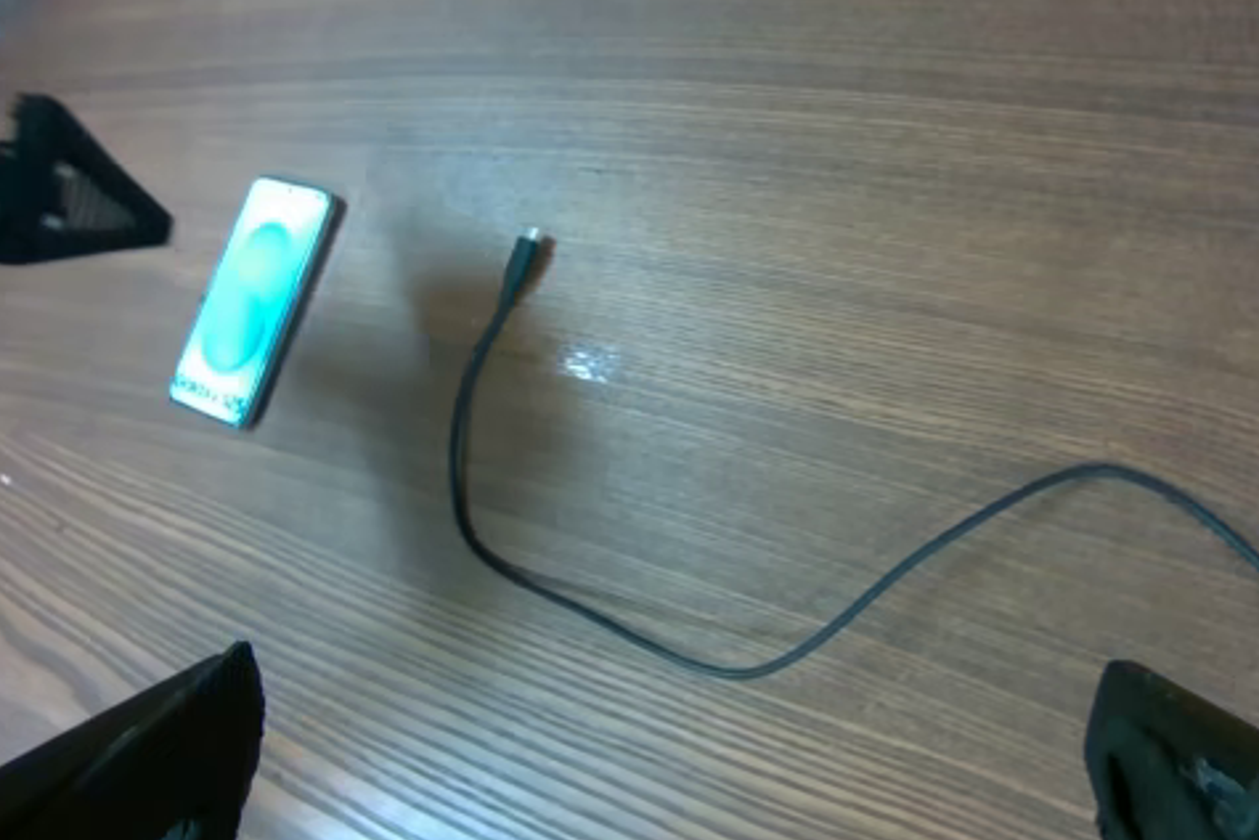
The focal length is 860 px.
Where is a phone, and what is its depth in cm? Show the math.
Position in the image: (263, 276)
Edge pixels: (207, 415), (298, 183)
Size in pixels = √((298 - 207)² + (415 - 183)²) = 249 px
Real size ≈ 14.5 cm
Distance = focal length · real size / size in pixels = 860 · 14.5 / 249 = 50.1 cm
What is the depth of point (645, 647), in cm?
37.5
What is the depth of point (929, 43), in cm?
39.1
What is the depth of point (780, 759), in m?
0.34
